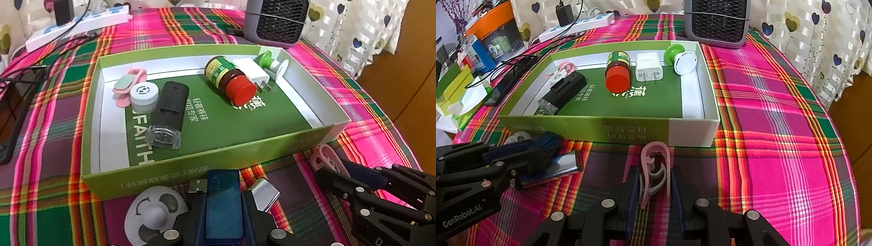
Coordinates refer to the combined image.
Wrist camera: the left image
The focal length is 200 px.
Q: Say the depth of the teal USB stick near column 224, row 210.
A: Approx. 10.7 centimetres.
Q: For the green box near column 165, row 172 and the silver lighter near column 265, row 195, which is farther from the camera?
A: The silver lighter.
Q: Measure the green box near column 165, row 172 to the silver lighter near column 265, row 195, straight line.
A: Approx. 7.2 centimetres.
